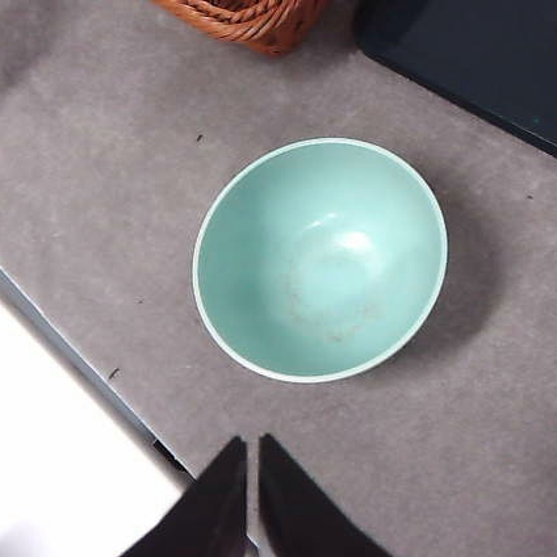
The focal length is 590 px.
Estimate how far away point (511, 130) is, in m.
0.32
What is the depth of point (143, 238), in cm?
37.5
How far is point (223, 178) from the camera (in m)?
0.37
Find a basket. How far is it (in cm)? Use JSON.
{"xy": [269, 26], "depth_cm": 31.5}
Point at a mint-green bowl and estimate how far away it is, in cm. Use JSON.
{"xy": [319, 259], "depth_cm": 33.0}
